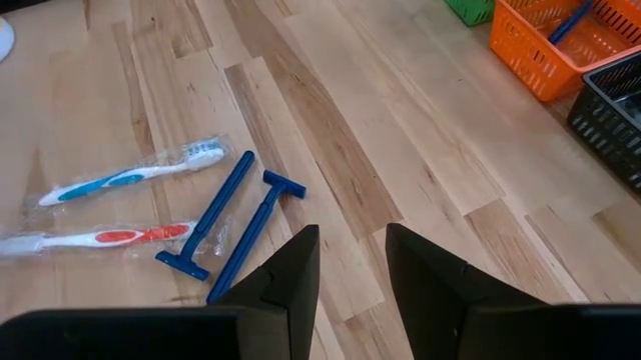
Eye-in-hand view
<question>Looking at this image, is the toothbrush near (205, 151) placed to the right or the left of the orange bin near (548, 65)?
A. right
B. left</question>
<answer>B</answer>
<question>In the photo, is the toothbrush near (205, 151) further right or further left than the black slotted plastic bin near (604, 118)?
A. left
B. right</question>
<answer>A</answer>
<question>Determine whether a 40cm forward translation of the gripper moves the fingertips beyond the point level with the black slotted plastic bin near (604, 118).
A. No
B. Yes</question>
<answer>B</answer>
